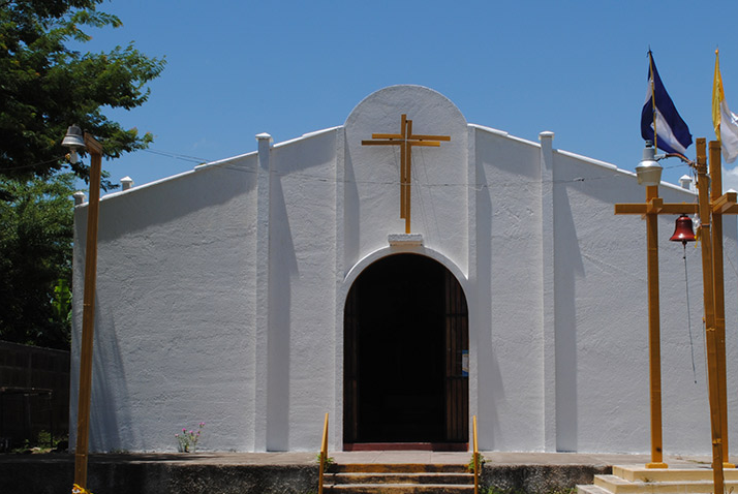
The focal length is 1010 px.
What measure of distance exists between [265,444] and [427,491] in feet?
11.2

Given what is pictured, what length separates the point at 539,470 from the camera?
14709 mm

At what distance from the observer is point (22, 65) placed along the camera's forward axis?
52.7 ft

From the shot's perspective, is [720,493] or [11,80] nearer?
[720,493]

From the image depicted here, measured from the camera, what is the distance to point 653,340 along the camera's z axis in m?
12.2

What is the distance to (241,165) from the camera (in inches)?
696

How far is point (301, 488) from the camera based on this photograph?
14796 millimetres

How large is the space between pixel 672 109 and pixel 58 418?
55.7 ft

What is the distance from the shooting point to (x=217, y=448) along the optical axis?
55.8 feet

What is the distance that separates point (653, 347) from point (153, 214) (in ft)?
30.1

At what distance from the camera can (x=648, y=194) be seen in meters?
12.4

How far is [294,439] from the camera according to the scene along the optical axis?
17.0m

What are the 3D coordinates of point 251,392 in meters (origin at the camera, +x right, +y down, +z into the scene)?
(-1.97, 2.45, 17.02)

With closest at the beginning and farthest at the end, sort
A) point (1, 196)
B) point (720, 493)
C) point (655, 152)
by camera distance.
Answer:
1. point (720, 493)
2. point (655, 152)
3. point (1, 196)

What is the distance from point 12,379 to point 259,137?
7.68 meters

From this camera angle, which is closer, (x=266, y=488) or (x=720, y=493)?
(x=720, y=493)

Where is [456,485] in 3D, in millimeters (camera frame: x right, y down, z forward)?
(1287, 3511, 14739)

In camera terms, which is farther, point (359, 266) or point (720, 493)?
point (359, 266)

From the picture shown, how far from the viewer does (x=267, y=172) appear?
17.6m

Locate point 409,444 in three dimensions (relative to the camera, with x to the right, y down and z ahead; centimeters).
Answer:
(71, 342, 1730)

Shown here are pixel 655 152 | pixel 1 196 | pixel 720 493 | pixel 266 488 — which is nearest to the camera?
pixel 720 493

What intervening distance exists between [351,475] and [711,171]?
24.0ft

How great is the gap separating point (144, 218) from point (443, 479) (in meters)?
6.91
